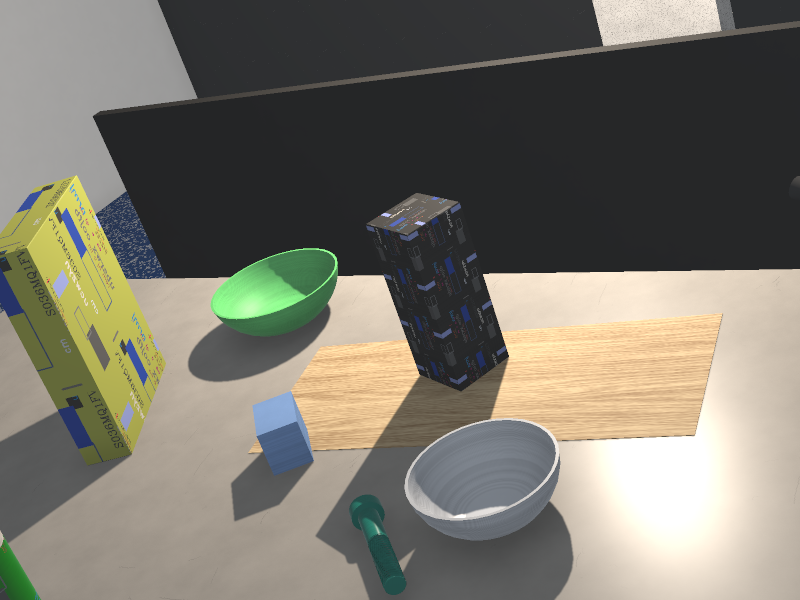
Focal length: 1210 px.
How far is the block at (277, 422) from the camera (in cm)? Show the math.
Actual span ≈ 7.9 cm
Edge pixels: (269, 399), (294, 467)
Span in the image = √((294 - 269)² + (467 - 399)²) = 72 px
Depth = focal length × actual span / span in the image = 1210 × 7.9 / 72 = 132.8 cm
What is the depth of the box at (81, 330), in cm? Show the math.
Actual span ≈ 30.2 cm
Edge pixels: (22, 204), (135, 443)
Span in the image = √((135 - 22)² + (443 - 204)²) = 264 px
Depth = focal length × actual span / span in the image = 1210 × 30.2 / 264 = 138.4 cm
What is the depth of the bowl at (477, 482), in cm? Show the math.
Actual span ≈ 13.6 cm
Edge pixels: (412, 504), (559, 455)
Span in the image = √((559 - 412)² + (504 - 455)²) = 155 px
Depth = focal length × actual span / span in the image = 1210 × 13.6 / 155 = 106.2 cm
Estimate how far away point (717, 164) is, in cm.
153.2
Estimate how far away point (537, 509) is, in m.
1.015
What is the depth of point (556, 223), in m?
1.704
